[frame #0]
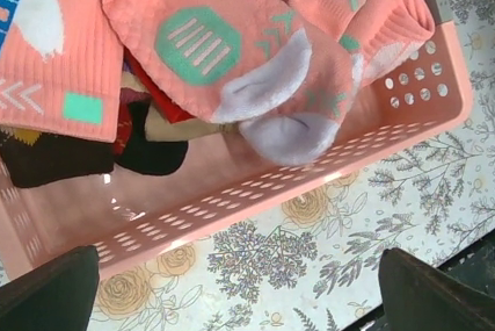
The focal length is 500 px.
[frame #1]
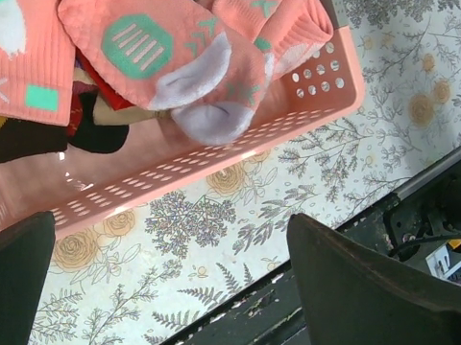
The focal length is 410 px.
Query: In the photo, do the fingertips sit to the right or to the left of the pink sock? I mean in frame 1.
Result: right
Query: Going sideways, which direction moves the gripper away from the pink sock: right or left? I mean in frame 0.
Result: right
